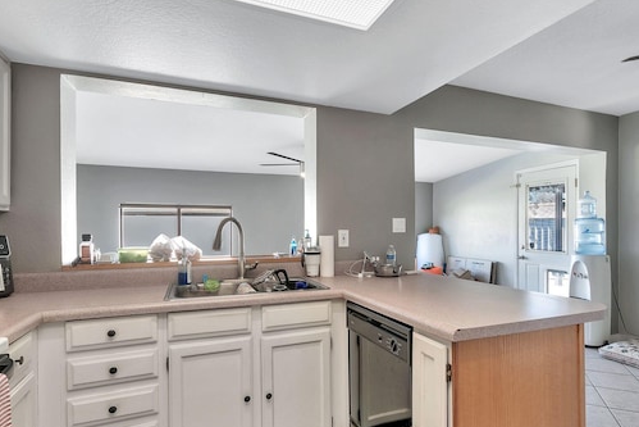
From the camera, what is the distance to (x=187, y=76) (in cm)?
207

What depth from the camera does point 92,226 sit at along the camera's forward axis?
18.3ft

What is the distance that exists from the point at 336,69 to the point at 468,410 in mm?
1701

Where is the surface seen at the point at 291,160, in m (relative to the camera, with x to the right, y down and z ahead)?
(-0.39, -0.75, 5.12)

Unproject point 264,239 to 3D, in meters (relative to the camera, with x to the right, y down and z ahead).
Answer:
(-0.97, 0.48, 6.36)

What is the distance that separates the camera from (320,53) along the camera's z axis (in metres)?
1.77

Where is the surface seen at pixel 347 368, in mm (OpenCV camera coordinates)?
(156, 831, 1830)

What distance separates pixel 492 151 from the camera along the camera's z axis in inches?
186

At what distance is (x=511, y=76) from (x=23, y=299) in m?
3.29

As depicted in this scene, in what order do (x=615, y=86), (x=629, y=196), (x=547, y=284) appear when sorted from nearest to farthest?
(x=615, y=86)
(x=629, y=196)
(x=547, y=284)

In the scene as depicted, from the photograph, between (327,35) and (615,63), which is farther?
(615,63)

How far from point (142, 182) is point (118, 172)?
366mm

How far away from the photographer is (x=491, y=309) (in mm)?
1303

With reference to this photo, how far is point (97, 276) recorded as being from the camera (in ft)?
6.62

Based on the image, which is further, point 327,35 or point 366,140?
point 366,140

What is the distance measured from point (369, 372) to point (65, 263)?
5.78 feet

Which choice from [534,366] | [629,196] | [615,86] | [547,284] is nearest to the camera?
[534,366]

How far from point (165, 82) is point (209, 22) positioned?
755 mm

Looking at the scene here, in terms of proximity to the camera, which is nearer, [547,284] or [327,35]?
[327,35]

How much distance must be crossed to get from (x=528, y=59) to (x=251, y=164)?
403cm

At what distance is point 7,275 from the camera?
1.75 metres

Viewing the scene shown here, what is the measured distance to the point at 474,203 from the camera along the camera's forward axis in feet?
18.3

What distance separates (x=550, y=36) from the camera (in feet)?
6.67
